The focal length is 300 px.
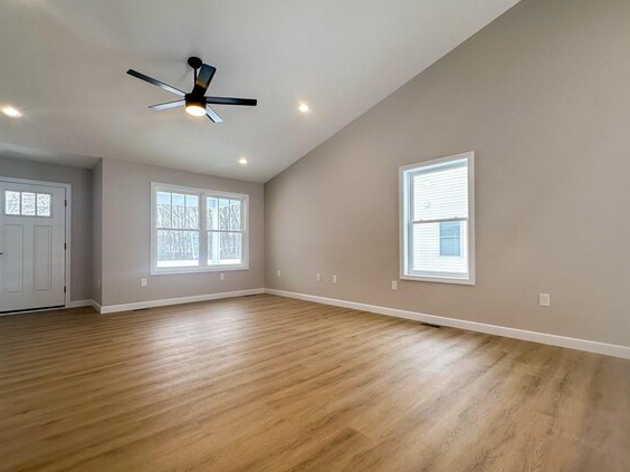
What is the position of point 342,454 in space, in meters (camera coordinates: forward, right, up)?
(1.53, 0.14, -1.15)

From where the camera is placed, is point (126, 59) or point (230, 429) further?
point (126, 59)

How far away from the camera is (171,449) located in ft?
5.09

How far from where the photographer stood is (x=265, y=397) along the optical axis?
2110 millimetres

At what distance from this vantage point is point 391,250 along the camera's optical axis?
182 inches

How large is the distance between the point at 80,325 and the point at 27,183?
2.89 metres

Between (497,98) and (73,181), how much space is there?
7039 mm

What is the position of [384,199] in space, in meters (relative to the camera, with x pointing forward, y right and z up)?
(4.75, 1.09, 0.57)

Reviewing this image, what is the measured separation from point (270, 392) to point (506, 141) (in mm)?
3760

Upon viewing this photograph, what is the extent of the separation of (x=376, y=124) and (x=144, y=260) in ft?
15.2

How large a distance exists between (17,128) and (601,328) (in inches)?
293

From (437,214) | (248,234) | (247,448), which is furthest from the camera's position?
(248,234)

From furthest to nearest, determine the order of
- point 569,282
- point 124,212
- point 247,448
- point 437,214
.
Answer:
point 124,212, point 437,214, point 569,282, point 247,448

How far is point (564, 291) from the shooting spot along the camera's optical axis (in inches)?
128

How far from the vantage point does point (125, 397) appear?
209 centimetres

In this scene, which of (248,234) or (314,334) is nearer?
(314,334)

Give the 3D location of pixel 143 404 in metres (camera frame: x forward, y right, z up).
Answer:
(2.00, -1.20, -1.18)

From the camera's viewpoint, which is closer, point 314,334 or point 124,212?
point 314,334

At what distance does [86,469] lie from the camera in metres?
1.40

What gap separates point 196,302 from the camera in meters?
5.68

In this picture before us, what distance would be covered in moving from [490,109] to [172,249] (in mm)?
5561

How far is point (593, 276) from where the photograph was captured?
122 inches

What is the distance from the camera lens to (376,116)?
4.87m
